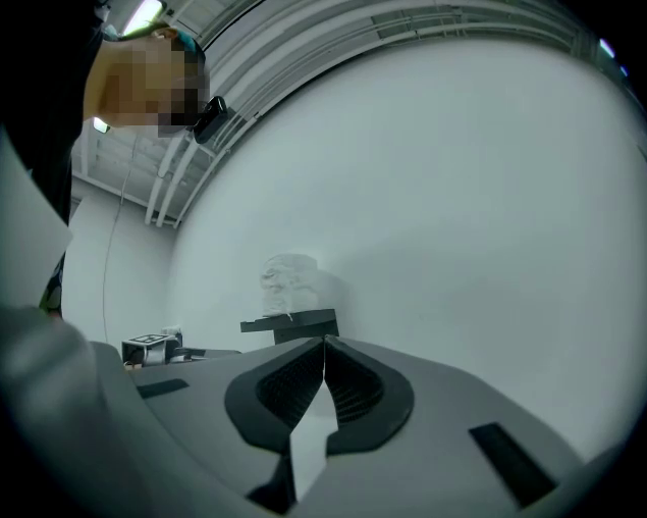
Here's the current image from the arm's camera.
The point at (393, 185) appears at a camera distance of 273 millimetres.
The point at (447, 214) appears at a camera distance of 210 millimetres.
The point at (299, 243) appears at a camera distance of 366 millimetres.
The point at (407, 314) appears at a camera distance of 213 millimetres.
